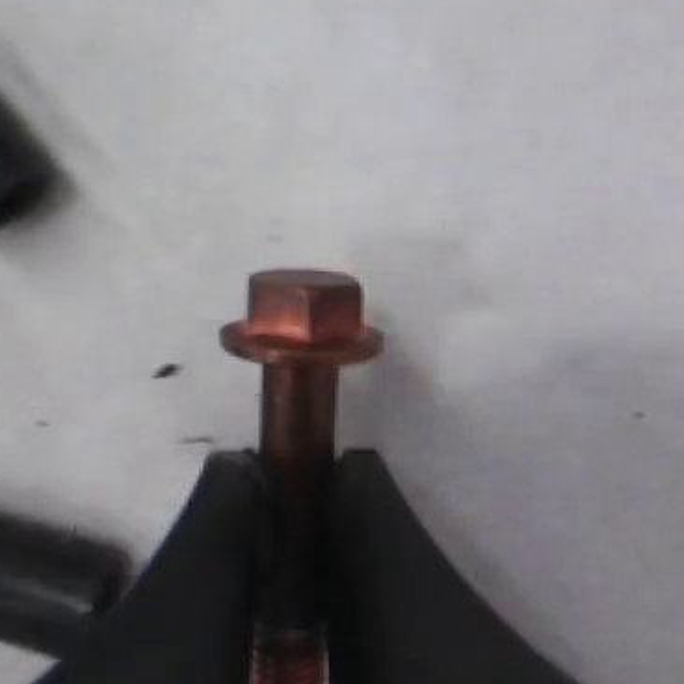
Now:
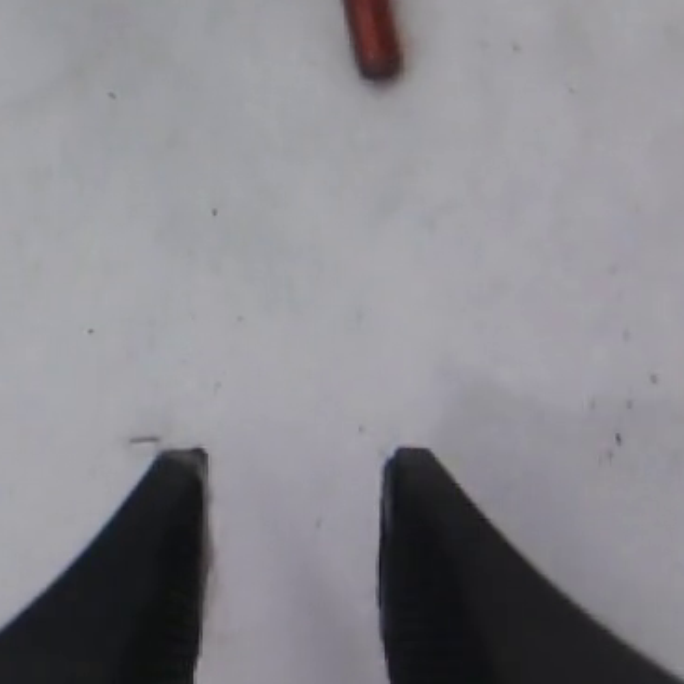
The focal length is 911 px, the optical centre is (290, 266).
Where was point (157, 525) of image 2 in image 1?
on the gripper
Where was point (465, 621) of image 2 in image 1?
on the gripper
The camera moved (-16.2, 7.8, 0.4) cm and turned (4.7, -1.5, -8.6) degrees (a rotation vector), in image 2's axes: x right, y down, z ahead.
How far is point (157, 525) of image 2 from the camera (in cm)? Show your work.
In image 1: it moves with the camera, so can't triangulate
Depth: about 9.3 cm
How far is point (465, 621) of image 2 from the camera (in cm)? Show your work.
In image 1: it moves with the camera, so can't triangulate
Depth: about 7.9 cm
